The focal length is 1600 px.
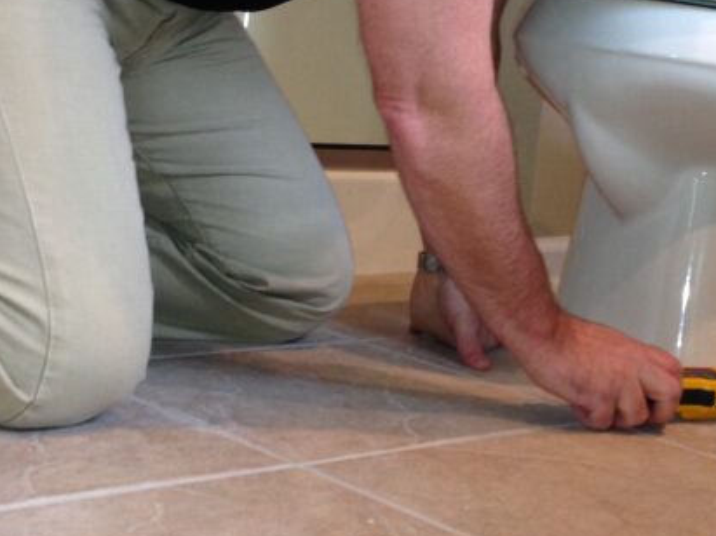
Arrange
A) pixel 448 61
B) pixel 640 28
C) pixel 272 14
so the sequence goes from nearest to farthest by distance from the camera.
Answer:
pixel 448 61 < pixel 640 28 < pixel 272 14

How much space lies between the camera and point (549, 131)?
2406mm

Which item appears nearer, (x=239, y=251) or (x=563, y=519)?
(x=563, y=519)

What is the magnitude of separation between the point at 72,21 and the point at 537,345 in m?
0.47

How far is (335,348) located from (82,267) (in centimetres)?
49

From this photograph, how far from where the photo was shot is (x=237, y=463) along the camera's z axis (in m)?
1.28

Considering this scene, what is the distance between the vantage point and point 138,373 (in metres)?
1.34

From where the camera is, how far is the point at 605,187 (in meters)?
1.70

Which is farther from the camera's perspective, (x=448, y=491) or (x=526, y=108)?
(x=526, y=108)

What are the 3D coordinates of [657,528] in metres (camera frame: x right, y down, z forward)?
(0.22, 0.20, 1.20)

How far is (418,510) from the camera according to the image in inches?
46.9

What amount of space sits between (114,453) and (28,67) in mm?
315

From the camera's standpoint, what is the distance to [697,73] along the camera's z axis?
1.54 m

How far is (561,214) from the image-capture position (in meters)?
2.44

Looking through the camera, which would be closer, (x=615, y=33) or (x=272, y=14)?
(x=615, y=33)

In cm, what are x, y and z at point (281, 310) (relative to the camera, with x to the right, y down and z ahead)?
(-8, 4, 167)

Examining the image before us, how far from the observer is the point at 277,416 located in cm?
144

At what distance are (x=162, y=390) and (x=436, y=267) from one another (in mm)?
406

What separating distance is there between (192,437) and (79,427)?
9cm

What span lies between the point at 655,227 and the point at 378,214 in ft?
2.18

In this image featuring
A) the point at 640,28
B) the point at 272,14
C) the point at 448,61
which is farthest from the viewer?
the point at 272,14

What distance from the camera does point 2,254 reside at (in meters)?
1.29

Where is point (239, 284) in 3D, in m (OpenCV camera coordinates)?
(-0.12, 0.02, 1.64)
